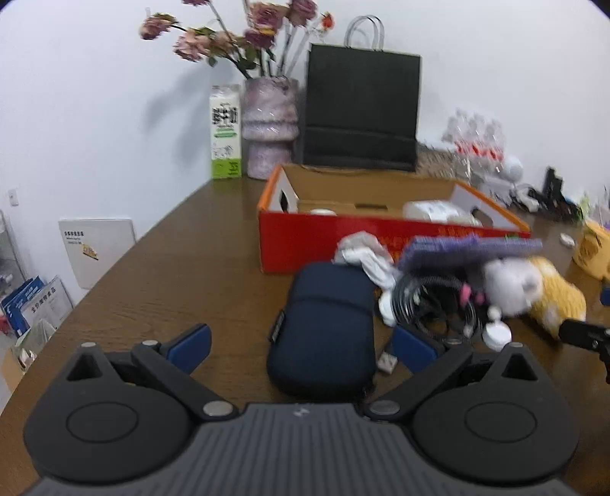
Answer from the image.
[request] From the camera's point of view, is pixel (x=226, y=326) more than 34 cm away?
1: Yes
2: No
[reply] 2: No
[request] Between pixel (x=435, y=306) and pixel (x=164, y=32), how far is it?
1: 133.1 cm
2: 91.3 cm
[reply] 2: 91.3 cm
[request] camera to pixel (x=125, y=187) distance pls
1: 315.2 cm
2: 78.9 cm
3: 39.5 cm
4: 157.7 cm
[reply] 2: 78.9 cm
[request] From this vantage point, how far off is pixel (x=164, y=32)?
1: 32.5 cm
2: 55.5 cm
[reply] 2: 55.5 cm
[request] What depth does the camera see pixel (x=341, y=342) at?
1: 18.5 cm
2: 9.5 cm
[reply] 1: 18.5 cm
